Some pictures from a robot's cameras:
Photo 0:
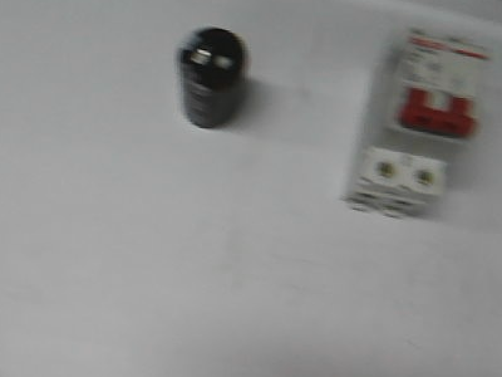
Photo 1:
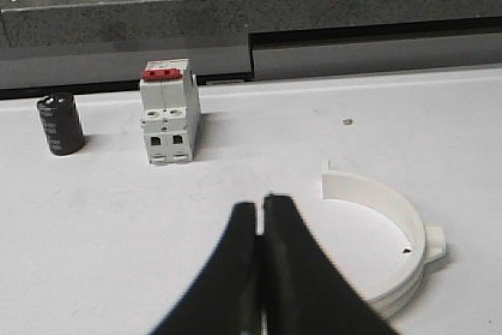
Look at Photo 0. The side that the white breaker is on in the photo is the right.
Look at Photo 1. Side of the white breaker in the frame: left.
